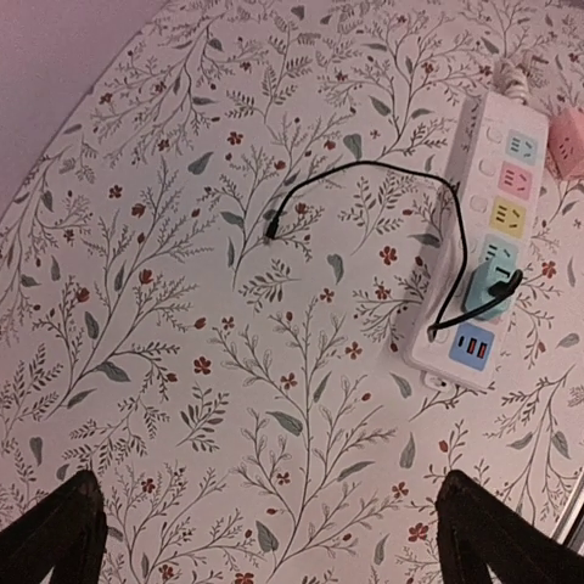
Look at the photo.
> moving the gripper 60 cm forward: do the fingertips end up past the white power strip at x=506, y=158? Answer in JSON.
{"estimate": true}
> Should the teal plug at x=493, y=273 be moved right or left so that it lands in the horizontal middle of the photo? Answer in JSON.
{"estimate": "left"}
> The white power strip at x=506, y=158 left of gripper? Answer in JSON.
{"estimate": false}
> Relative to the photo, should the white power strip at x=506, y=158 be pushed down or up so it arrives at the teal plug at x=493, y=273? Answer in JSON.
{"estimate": "down"}
